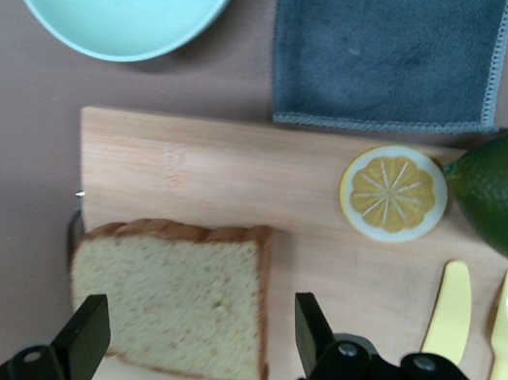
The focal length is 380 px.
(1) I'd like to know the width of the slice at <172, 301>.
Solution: 14.1 cm
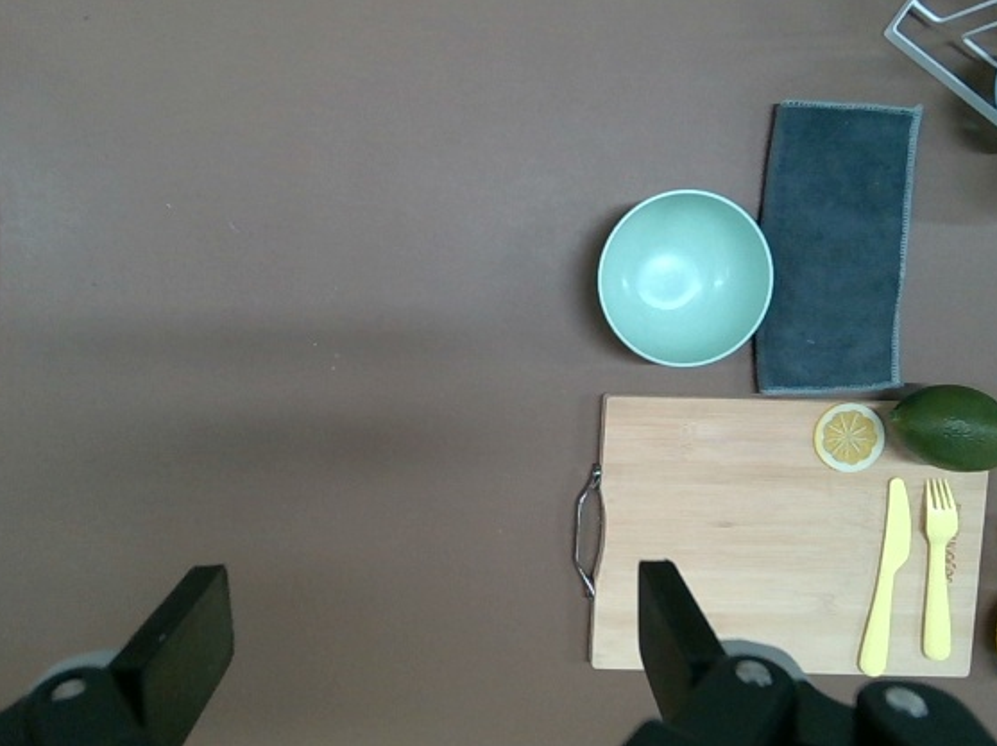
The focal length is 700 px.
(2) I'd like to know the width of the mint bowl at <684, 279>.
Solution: 13.3 cm
